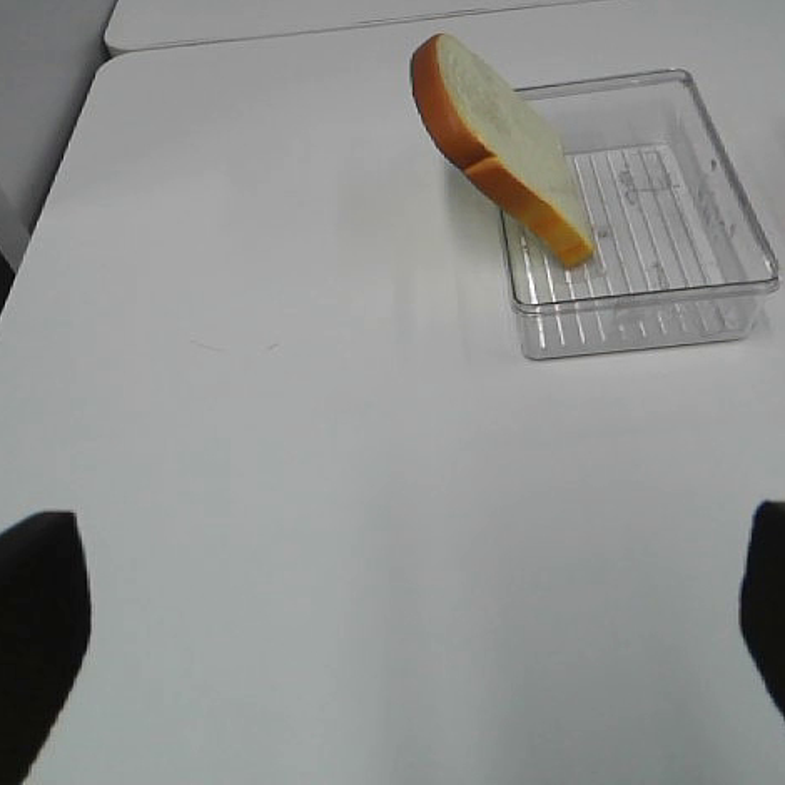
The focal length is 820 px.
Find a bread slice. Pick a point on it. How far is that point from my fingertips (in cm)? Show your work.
Where the fingertips would meet: pixel (414, 564), depth: about 12.1 cm
Bread slice: pixel (481, 126), depth: about 43.2 cm
Ahead = object depth - fingertip depth = 43.2 - 12.1 = 31.1 cm
Right of the fingertips: about 3.5 cm
Down from the fingertips: about -14.8 cm
Distance = sqrt(ahead^2 + right^2 + down^2) = sqrt(31.1^2 + 3.5^2 + (-14.8)^2) = 34.6 cm
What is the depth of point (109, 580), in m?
0.39
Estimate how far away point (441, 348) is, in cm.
46.0
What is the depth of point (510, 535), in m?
0.38
